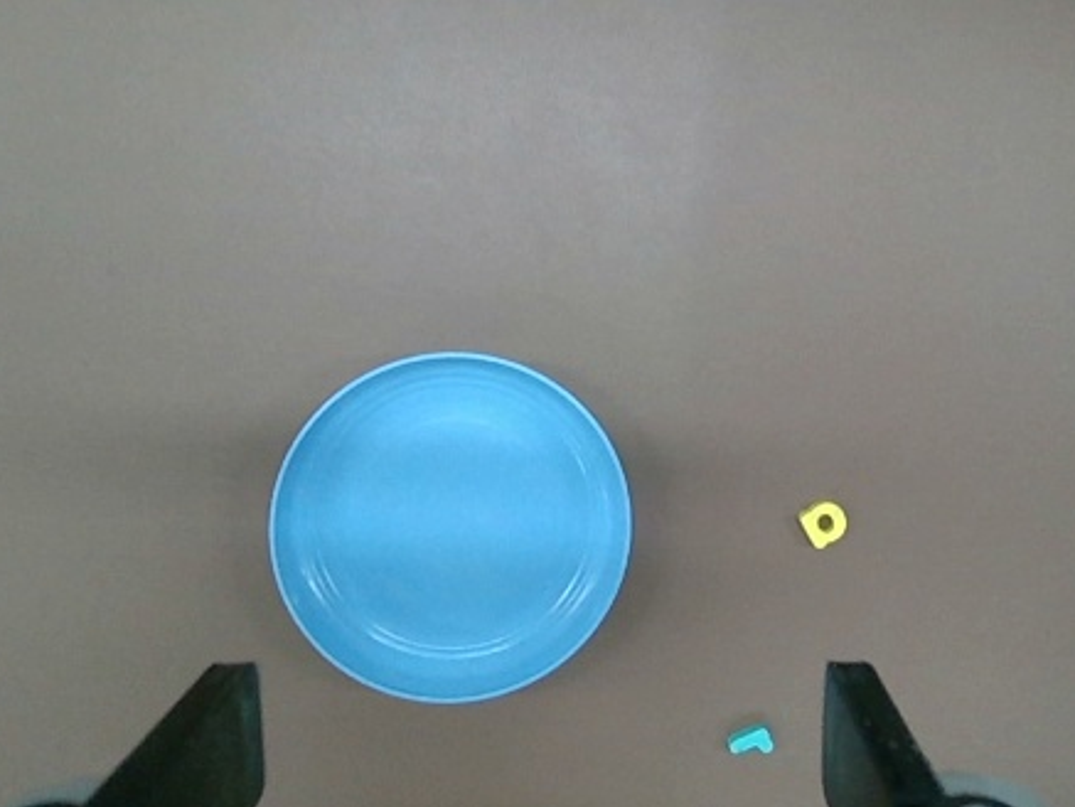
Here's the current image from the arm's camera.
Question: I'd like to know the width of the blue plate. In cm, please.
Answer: 19.8 centimeters

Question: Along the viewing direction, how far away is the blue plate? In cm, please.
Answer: 54.9 centimeters

